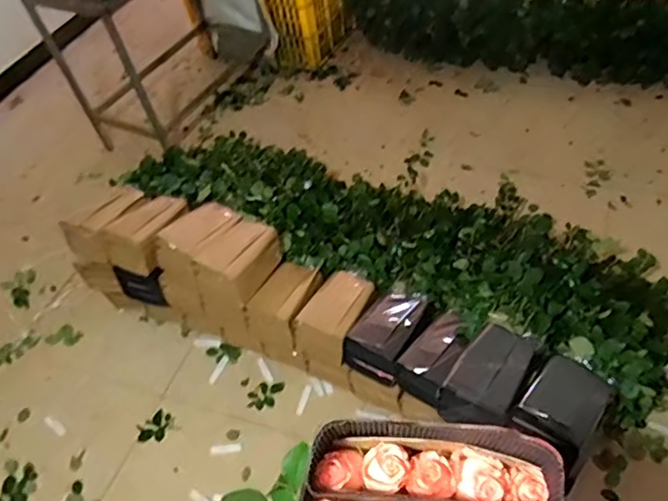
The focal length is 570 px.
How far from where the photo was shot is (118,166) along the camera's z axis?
2483 mm

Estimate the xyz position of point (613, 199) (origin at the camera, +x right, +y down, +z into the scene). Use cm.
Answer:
(101.4, -18.5, 200.5)

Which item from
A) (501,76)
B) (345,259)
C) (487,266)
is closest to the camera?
(487,266)

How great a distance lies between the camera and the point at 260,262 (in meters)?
1.548

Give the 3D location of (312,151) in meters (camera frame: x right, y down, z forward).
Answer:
(-0.089, -0.426, 2.484)

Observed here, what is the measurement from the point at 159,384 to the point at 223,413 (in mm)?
229

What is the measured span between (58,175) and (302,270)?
142.6 cm

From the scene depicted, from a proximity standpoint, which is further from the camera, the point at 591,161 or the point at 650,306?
the point at 591,161

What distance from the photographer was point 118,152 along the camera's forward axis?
2.513 m

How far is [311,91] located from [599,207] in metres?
1.478

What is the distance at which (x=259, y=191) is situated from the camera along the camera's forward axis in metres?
1.806

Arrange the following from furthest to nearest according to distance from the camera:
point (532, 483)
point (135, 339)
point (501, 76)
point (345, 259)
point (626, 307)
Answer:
point (501, 76) > point (135, 339) > point (345, 259) > point (626, 307) > point (532, 483)

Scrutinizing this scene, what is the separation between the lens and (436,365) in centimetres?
136.3

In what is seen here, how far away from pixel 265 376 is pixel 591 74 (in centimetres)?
191.1

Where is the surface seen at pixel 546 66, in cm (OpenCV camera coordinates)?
(97.4, -84.4, 255.8)

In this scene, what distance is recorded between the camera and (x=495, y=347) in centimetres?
124.2

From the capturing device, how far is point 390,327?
145.9cm

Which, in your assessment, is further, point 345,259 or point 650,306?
point 345,259

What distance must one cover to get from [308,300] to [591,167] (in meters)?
1.261

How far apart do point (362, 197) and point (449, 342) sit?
26.71 inches

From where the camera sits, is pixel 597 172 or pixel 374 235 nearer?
pixel 374 235

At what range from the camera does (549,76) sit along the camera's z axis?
2.557 m

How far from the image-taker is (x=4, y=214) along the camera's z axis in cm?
242.3
